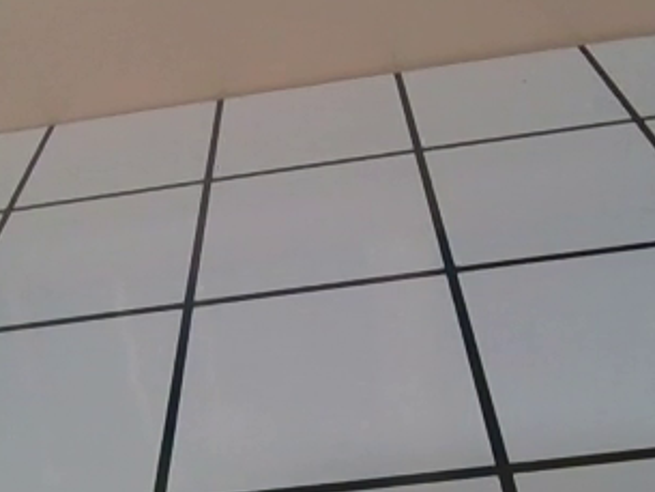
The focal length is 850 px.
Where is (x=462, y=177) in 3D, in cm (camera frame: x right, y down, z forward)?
(5.9, -2.9, 37.9)

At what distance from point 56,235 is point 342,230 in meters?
0.133

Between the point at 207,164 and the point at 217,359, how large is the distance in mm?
155

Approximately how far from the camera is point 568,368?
0.268 meters

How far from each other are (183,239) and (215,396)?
10.6 cm

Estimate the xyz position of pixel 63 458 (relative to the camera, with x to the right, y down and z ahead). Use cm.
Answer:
(-8.4, 6.7, 26.0)

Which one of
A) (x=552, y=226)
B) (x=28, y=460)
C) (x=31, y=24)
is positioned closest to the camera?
(x=28, y=460)

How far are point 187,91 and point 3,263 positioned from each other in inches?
6.57

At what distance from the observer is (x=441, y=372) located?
27.3 cm

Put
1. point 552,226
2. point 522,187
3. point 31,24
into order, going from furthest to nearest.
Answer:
point 31,24, point 522,187, point 552,226

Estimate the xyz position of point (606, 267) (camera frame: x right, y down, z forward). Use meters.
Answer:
(0.100, 0.008, 0.309)

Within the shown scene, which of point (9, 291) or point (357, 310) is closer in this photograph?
point (357, 310)

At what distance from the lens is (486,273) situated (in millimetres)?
316

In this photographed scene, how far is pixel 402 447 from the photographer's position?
0.812 ft

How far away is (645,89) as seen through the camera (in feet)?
1.405

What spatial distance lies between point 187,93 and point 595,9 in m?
0.227

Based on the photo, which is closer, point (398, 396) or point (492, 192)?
point (398, 396)

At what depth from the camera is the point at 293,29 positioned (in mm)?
475

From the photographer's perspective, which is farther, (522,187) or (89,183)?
(89,183)

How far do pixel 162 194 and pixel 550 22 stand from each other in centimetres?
23.3

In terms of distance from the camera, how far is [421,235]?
34.3 centimetres

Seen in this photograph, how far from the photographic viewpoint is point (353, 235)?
1.149ft

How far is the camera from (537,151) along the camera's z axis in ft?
1.276
